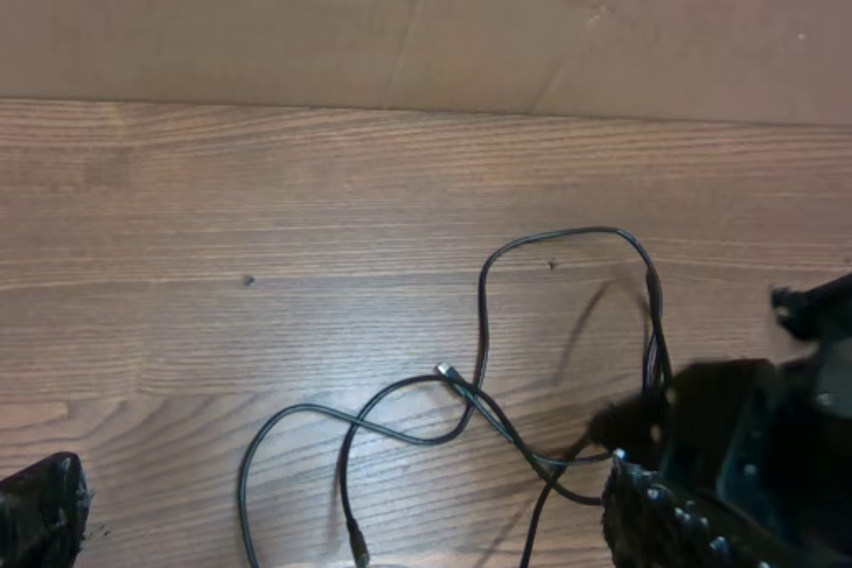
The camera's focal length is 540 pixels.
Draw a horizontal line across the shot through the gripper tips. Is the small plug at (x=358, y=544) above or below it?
Below
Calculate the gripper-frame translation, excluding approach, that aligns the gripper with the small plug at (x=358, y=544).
Right by 0.003 metres / down by 0.252 metres
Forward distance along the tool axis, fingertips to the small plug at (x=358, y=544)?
0.192 metres
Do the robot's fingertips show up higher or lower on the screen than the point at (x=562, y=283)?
Lower
